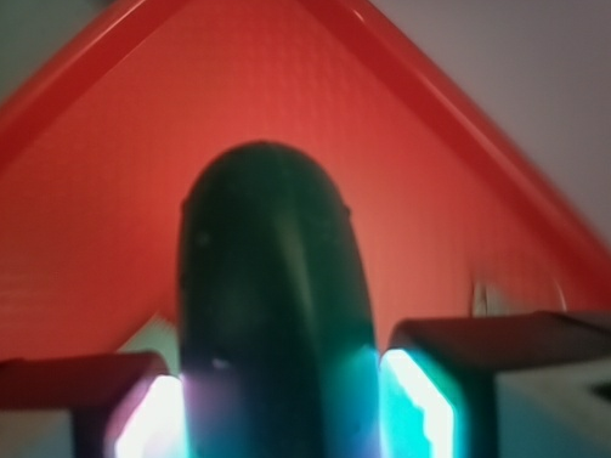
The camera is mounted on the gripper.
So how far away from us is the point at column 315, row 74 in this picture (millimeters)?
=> 224 mm.
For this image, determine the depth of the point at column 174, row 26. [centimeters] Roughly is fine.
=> 21 cm.
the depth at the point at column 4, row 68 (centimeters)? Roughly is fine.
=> 21 cm.
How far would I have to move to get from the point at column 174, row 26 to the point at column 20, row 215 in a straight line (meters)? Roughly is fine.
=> 0.13 m.
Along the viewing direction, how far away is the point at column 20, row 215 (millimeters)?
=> 198 mm.
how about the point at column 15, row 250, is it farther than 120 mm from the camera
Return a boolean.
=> True
